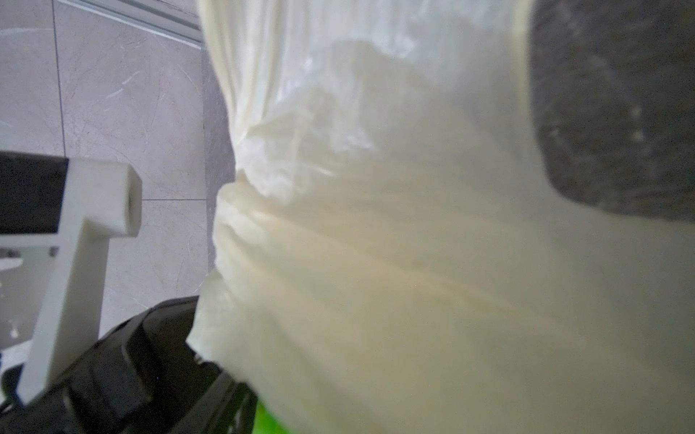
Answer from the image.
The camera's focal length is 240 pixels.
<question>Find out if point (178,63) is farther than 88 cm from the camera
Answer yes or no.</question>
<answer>No</answer>
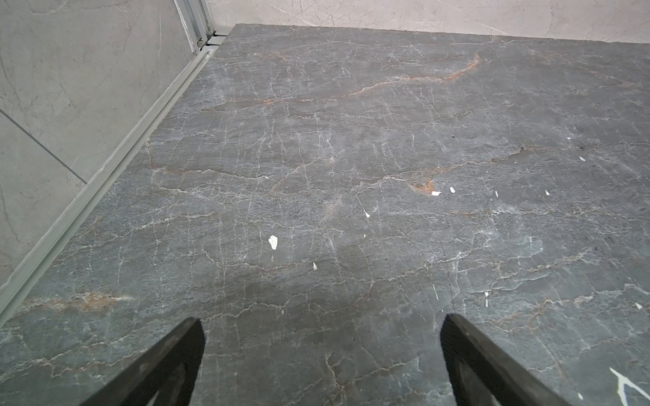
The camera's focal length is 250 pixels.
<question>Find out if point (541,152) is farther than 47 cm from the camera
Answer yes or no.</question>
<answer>No</answer>
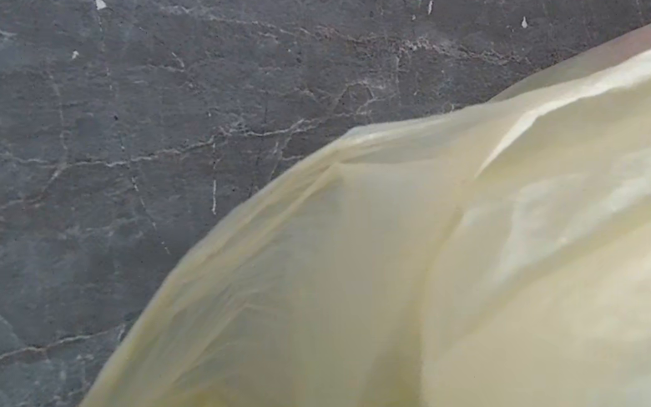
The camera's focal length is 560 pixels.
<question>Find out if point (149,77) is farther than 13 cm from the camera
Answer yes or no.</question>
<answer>Yes</answer>
